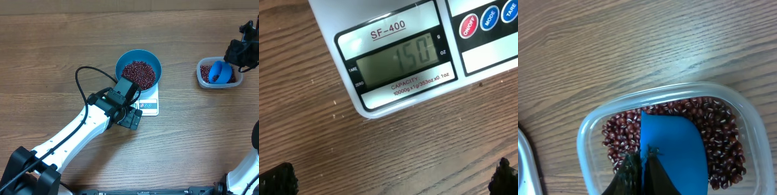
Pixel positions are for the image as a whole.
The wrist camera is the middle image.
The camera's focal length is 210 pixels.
fingers-to-flat white square kitchen scale at <404, 55> vertical offset, gripper frame = 0.038 m up.
sideways offset of the flat white square kitchen scale at <404, 55> from fingertips = 0.004 m right.
the flat white square kitchen scale at <404, 55> forward separation from fingertips along the approach axis = 0.066 m.
